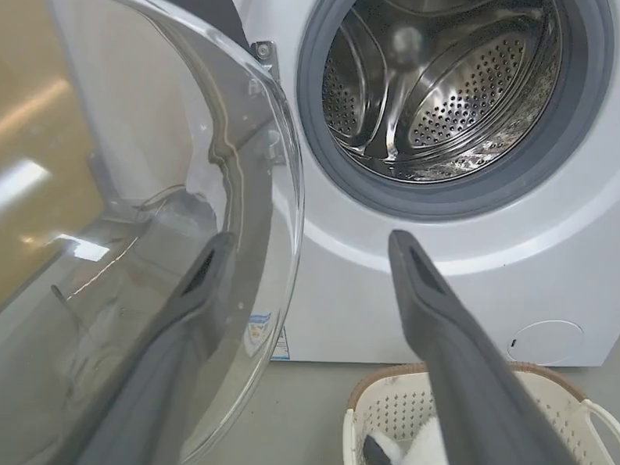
(1) The washing machine @ 605,245 — depth, in centimeters? Number only.
Solution: 49.3
(2) How far are the surface at 578,86 and the washing machine @ 605,245 from each other, in centimeters? Number only.
Solution: 22.1
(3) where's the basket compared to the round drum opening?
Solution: the basket is on the floor below the drum opening.
(4) How far apart are the surface at 460,137 and the surface at 322,294 in real space, point to point, in centimeters? Number only.
Solution: 48.4
(5) the surface at 460,137 further than 44 centimeters from cam
Answer yes or no.
Solution: Yes.
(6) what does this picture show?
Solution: a gripper in front of an open white front-loading washing machine, with a light-coloured basket on the floor below it.
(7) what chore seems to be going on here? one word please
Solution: laundry
